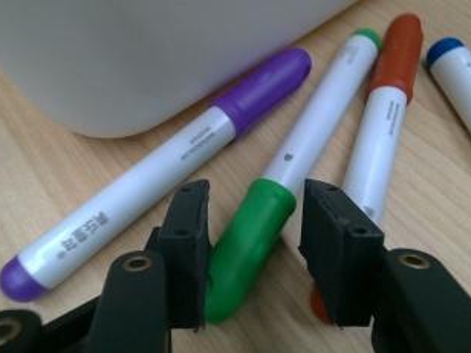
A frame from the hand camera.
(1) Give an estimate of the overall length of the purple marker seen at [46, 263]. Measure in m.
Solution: 0.132
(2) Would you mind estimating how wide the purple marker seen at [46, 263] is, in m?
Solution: 0.013
